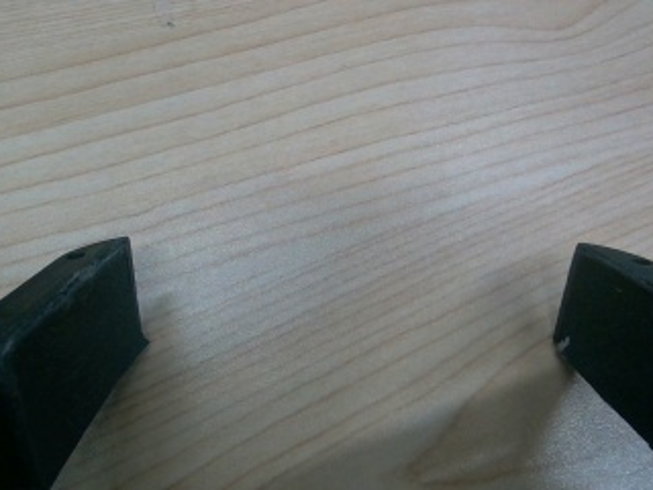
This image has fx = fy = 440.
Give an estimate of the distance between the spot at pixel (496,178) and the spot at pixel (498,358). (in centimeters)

4.9

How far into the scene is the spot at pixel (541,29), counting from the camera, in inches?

5.9

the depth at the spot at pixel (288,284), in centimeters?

10.7

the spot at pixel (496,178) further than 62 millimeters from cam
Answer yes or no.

yes

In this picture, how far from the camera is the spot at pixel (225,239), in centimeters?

11.1

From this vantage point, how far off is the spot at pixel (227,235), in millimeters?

112

